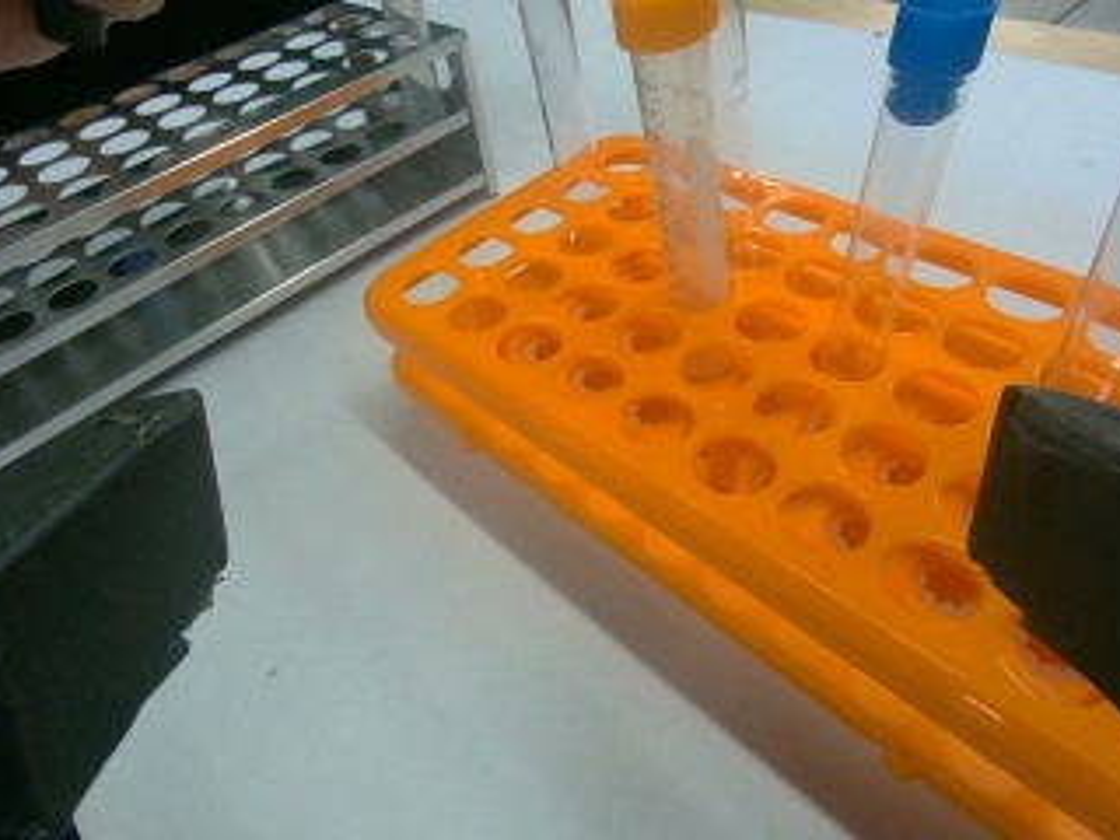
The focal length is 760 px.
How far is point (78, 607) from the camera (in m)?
0.064
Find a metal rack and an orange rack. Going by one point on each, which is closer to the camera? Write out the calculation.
Metal rack: pixel (117, 211), depth ≈ 25.1 cm
Orange rack: pixel (778, 456), depth ≈ 16.6 cm
Compare the depths: 16.6 < 25.1
Closer to the camera: orange rack
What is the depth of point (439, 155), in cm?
33.9
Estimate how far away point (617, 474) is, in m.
0.174
